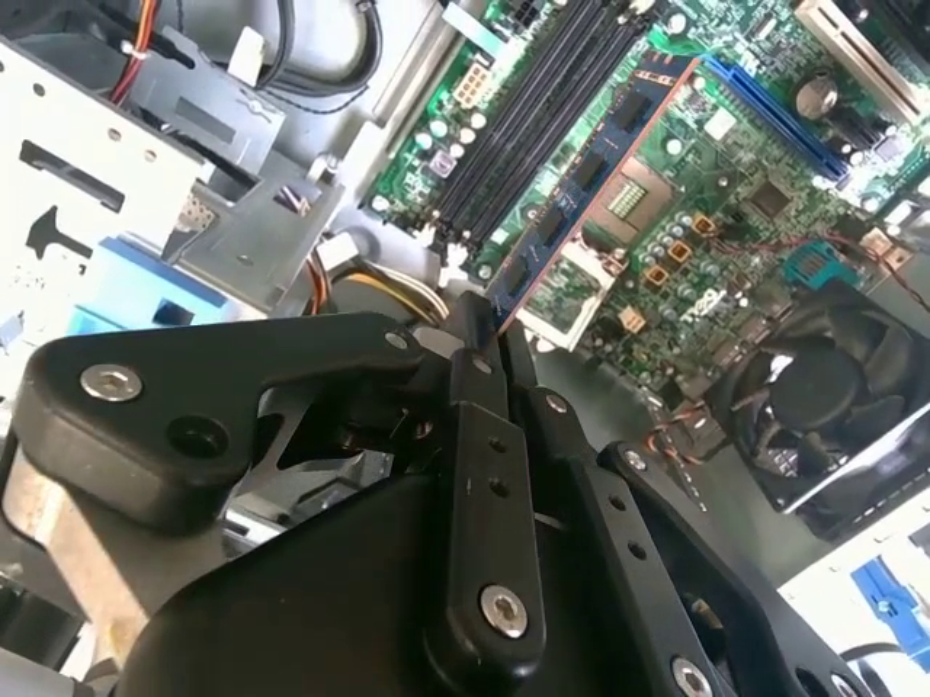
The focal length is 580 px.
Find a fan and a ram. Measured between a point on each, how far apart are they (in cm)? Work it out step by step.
Fan: at (827, 391), depth ≈ 26.0 cm
Ram: at (597, 176), depth ≈ 13.8 cm
Offset in the image plane ≈ 14.7 cm
Depth offset = 26.0 - 13.8 = 12.2 cm
Total distance = √(offset in the image plane² + depth offset²) = √(14.7² + 12.2²) = 19.1 cm
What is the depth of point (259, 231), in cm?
22.7
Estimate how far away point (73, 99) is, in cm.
15.3
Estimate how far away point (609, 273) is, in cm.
33.4
